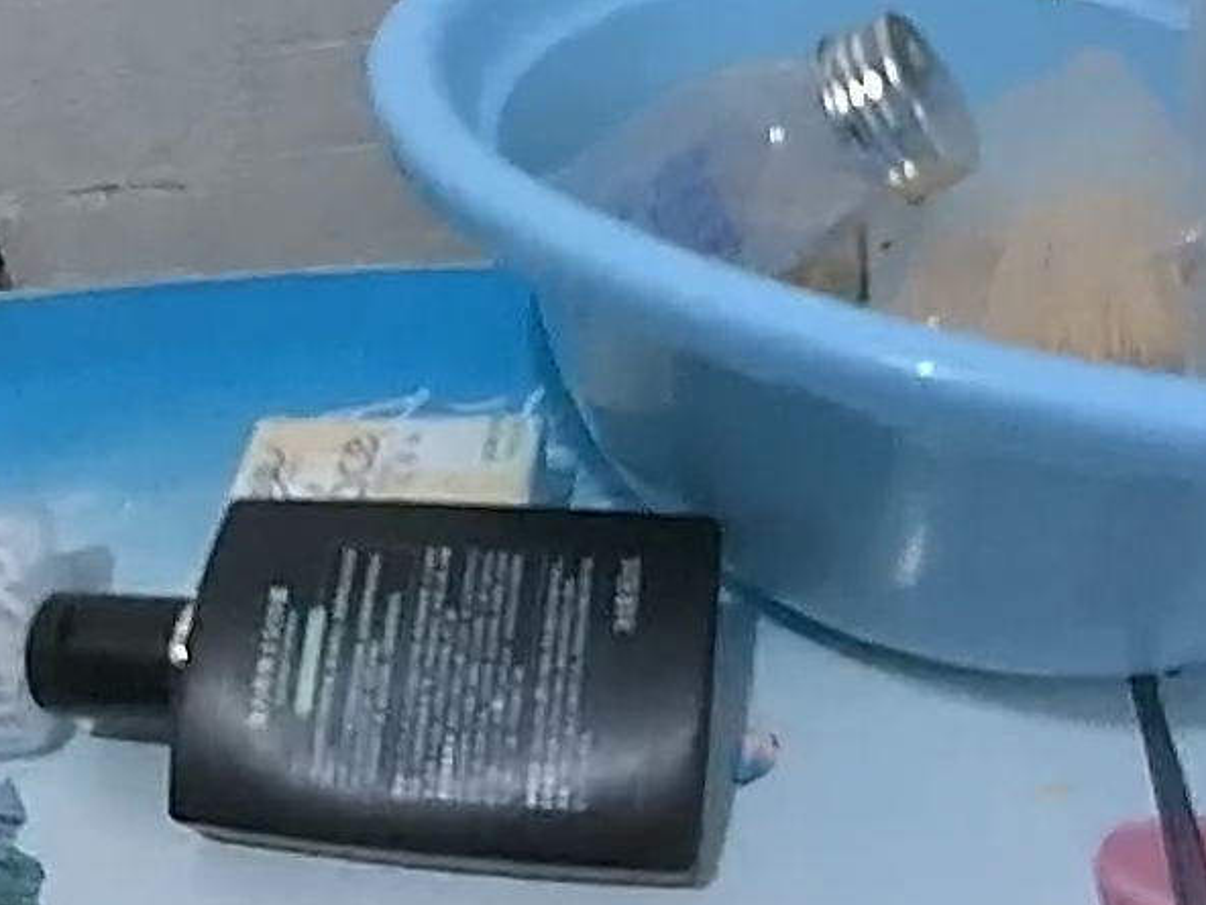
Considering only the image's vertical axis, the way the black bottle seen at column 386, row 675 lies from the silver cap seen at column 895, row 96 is down.
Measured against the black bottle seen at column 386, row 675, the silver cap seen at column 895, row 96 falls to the right in the image.
